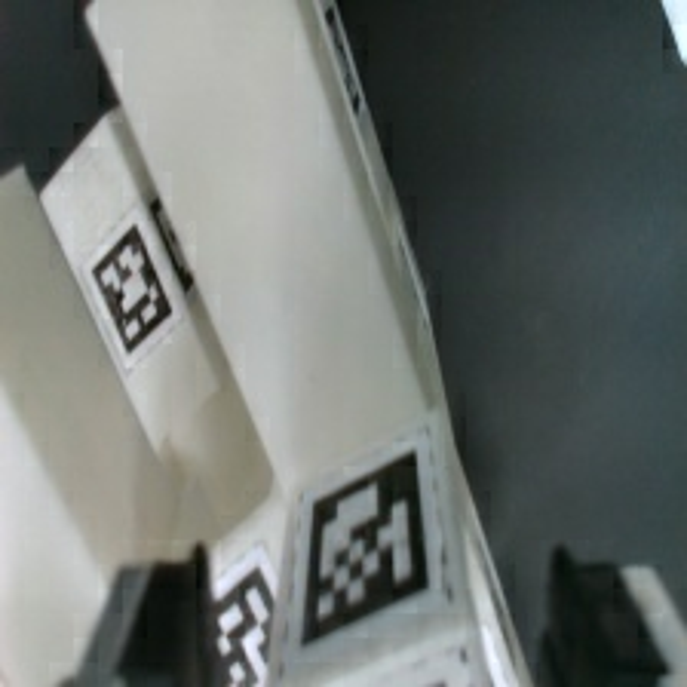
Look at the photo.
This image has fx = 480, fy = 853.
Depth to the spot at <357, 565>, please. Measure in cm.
7.4
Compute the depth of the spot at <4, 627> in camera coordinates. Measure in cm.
11.1
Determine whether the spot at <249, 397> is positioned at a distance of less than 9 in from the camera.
Yes
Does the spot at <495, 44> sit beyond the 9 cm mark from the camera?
Yes
